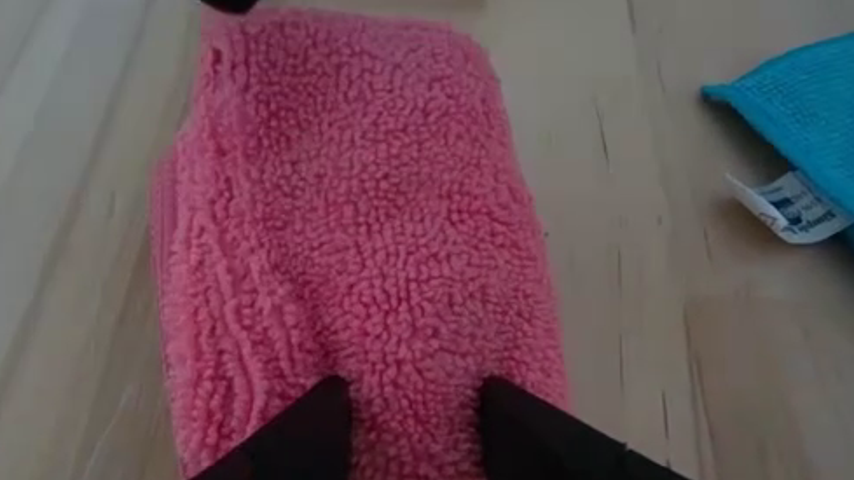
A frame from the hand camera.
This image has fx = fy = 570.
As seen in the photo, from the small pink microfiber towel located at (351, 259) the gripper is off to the right.
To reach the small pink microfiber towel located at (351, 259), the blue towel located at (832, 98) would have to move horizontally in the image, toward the left.
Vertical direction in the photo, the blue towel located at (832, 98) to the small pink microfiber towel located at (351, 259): down.
